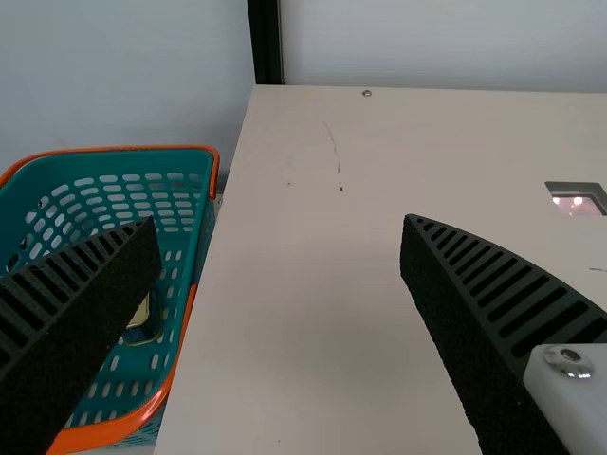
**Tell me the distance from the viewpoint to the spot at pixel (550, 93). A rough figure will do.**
54 cm

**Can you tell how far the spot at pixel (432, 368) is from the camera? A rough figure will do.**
28 cm

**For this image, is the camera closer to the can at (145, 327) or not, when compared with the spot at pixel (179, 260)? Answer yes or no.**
Yes

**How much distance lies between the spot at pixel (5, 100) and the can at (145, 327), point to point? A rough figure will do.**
48 cm

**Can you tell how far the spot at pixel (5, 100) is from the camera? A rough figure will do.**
63 cm

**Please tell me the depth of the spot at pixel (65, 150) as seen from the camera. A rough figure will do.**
53 cm

